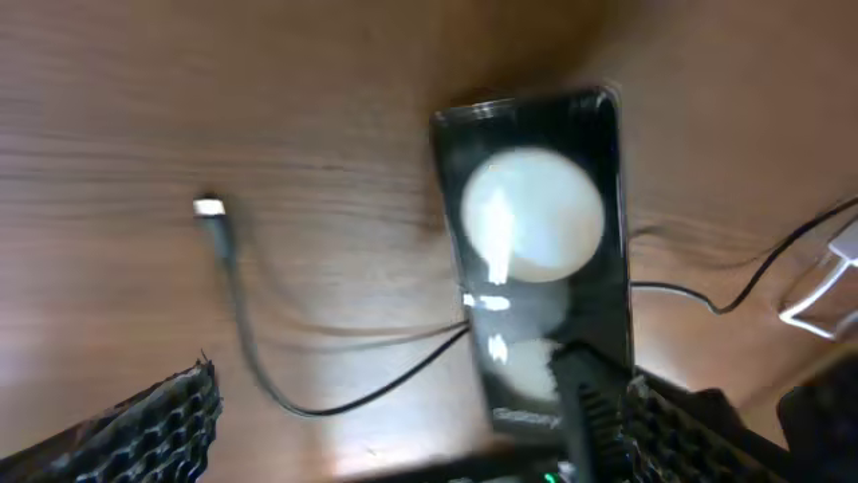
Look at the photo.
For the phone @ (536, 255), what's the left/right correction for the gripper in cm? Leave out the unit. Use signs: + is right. 4.4
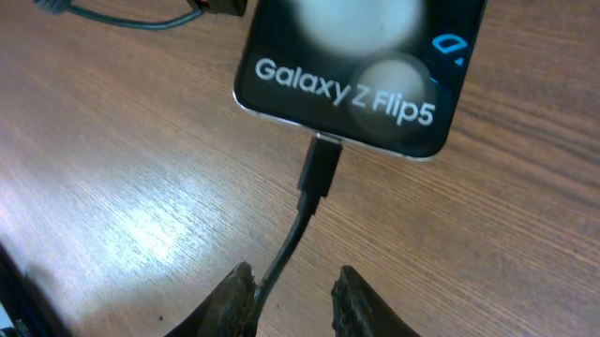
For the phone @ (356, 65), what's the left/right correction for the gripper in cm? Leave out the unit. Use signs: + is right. 1.9
